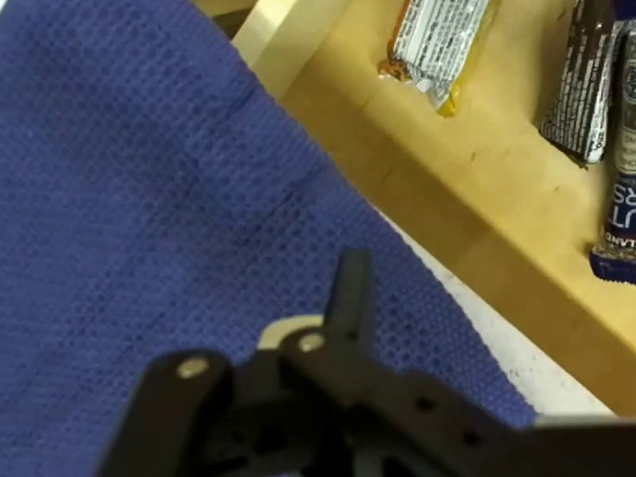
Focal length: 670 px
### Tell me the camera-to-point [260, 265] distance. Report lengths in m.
Around 0.243m.

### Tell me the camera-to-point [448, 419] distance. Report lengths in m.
Around 0.086m.

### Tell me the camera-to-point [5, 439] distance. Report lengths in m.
Around 0.337m.

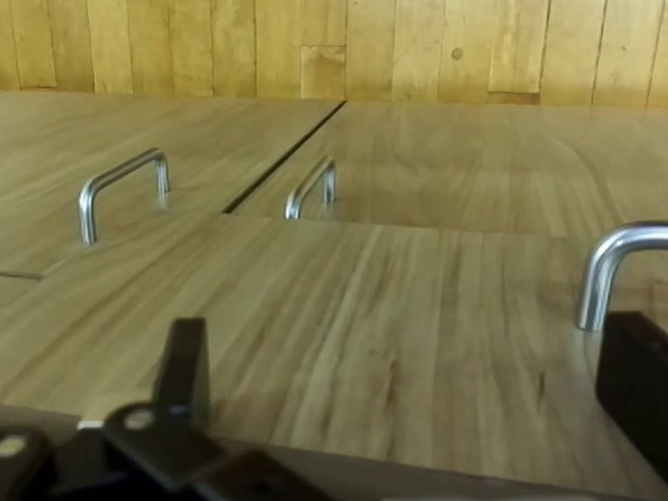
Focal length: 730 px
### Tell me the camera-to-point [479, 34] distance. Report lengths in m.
Around 0.879m.

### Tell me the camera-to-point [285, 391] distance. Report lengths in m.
Around 0.167m.

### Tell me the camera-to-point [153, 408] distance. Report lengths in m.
Around 0.113m.

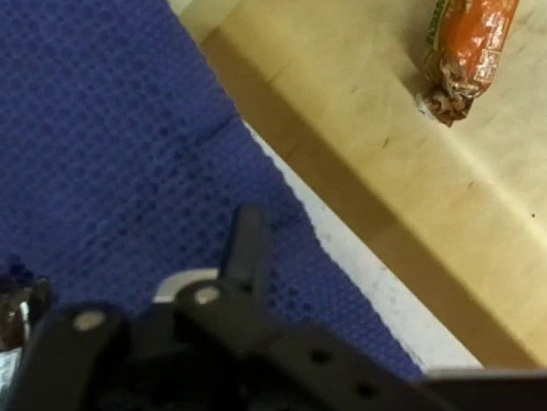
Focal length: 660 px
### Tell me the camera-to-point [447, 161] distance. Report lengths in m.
Around 0.337m.

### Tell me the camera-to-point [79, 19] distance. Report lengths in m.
Around 0.189m.

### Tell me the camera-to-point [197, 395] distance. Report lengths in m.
Around 0.115m.

